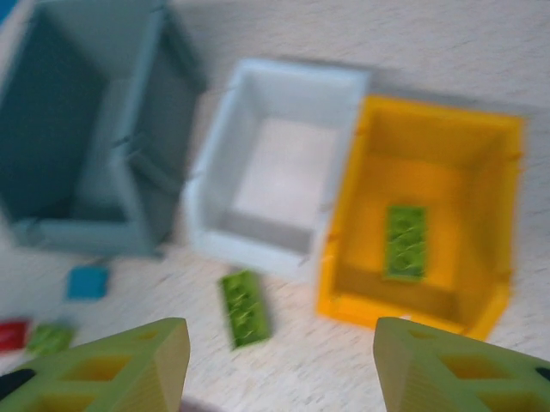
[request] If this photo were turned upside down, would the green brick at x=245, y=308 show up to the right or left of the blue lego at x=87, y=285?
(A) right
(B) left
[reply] (B)
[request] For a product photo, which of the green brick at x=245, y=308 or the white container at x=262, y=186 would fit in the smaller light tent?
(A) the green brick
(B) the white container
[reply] (A)
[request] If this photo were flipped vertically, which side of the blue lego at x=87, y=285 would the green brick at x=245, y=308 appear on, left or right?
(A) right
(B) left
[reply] (A)
